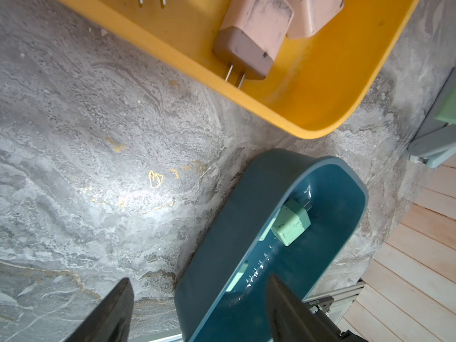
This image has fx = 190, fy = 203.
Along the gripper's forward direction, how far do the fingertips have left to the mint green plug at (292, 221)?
The approach depth from the fingertips to the mint green plug at (292, 221) is about 12.4 cm.

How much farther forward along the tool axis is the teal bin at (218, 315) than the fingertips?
To be level with the teal bin at (218, 315), the gripper must still advance 9.2 cm.

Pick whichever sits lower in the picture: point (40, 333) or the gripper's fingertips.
Point (40, 333) is lower in the picture.

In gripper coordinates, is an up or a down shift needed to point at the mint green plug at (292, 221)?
In the gripper's own frame, the vertical direction toward the mint green plug at (292, 221) is down.

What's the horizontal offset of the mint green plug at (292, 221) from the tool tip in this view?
Taken left-right from the claw, the mint green plug at (292, 221) is located 11.5 cm to the right.

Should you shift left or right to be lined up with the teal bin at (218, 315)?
For alignment with the teal bin at (218, 315), the direction of travel is right.

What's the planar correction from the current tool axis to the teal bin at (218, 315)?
To line the gripper up with the teal bin at (218, 315) in its own frame, it should move 2.5 cm to the right and 19.7 cm down.

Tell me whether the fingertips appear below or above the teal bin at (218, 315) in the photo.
The fingertips appear above the teal bin at (218, 315) in the photo.

